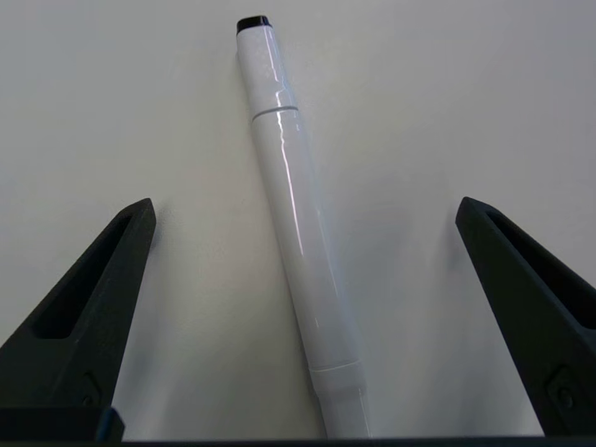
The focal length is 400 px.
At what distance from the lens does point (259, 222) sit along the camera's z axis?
0.438ft

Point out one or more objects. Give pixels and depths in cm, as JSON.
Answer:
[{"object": "black marker", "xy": [293, 212], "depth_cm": 12.5}]

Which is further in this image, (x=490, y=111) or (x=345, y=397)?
(x=490, y=111)

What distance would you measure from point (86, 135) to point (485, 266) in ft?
0.437

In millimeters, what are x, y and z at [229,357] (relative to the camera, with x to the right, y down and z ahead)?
(-22, 42, 124)

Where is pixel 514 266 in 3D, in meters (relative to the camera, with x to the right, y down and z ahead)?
(0.050, 0.010, 0.093)

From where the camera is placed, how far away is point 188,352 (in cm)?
12.4

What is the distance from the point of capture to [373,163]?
0.140 m

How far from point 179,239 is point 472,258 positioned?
0.090 meters

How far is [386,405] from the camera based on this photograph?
12.4 cm

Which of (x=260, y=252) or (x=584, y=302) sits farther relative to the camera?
(x=260, y=252)

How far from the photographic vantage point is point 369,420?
11.7 cm

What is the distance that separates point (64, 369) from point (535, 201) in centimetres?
14.6

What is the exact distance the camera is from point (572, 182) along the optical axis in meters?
0.142

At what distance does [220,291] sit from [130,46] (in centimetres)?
9.5

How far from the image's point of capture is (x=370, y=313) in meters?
0.130

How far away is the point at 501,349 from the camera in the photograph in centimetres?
13.0

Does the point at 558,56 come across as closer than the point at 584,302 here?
No
